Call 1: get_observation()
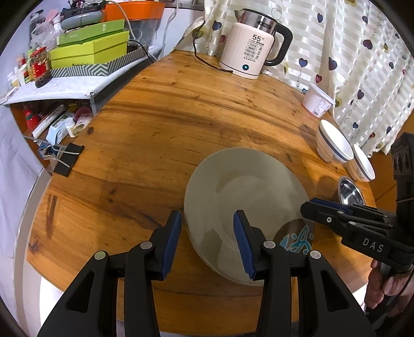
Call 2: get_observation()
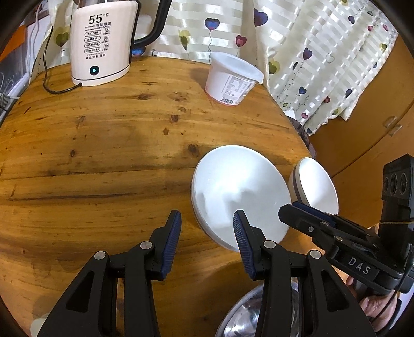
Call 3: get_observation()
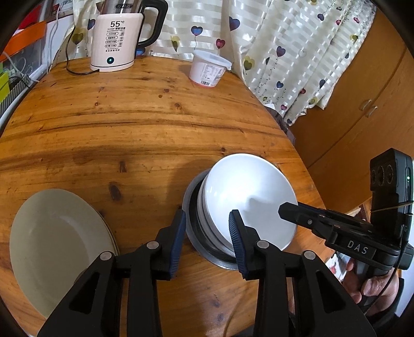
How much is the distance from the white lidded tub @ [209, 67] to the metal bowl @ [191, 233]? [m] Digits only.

0.400

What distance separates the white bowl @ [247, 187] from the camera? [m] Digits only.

0.183

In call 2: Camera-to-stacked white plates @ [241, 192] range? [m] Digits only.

0.161

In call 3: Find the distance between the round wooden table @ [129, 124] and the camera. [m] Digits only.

0.241

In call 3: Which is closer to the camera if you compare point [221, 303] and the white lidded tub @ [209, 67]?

point [221, 303]

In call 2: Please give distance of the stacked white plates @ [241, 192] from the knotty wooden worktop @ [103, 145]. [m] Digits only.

0.183

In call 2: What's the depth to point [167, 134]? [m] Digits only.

0.223

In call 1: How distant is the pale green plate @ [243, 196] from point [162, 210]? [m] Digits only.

0.083

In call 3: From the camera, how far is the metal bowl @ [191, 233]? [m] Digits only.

0.146

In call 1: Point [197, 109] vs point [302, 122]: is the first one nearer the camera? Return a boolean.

true

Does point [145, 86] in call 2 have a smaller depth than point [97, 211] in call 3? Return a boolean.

false

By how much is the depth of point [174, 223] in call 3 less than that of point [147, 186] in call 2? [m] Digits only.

0.075

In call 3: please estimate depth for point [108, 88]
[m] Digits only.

0.274

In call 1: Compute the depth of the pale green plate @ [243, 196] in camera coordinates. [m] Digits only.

0.155

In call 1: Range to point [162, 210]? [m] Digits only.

0.156

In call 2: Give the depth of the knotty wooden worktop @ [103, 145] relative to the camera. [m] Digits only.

0.180

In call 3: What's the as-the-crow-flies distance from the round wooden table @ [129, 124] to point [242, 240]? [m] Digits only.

0.250

